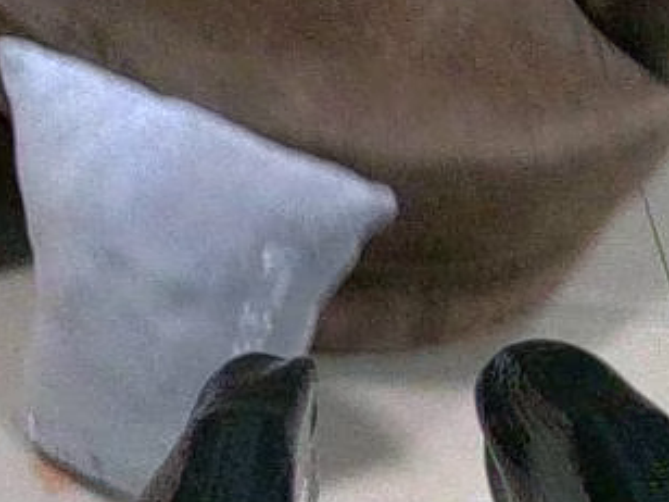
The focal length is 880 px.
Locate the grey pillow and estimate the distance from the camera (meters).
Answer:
(166,268), 0.570 meters

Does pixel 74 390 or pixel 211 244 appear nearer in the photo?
pixel 211 244

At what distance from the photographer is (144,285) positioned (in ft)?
1.90

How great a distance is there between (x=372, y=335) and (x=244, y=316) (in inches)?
11.35

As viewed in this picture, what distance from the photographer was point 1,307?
3.044ft

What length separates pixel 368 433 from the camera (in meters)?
0.88

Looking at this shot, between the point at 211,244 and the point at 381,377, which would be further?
the point at 381,377

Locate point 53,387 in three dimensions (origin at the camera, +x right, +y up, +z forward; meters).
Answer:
(-0.224, -0.109, 0.699)

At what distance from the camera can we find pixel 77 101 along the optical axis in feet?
1.91

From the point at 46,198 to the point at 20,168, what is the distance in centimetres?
3.7

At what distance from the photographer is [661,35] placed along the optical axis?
709mm

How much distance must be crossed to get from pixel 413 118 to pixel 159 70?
0.18 meters

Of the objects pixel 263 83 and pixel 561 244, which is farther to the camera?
pixel 561 244

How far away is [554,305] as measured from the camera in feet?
3.37

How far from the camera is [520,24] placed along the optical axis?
0.71 meters

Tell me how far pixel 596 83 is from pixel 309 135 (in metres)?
0.24

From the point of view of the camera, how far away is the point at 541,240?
0.78 m

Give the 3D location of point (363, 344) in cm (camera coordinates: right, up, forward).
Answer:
(2.8, -9.3, 87.5)
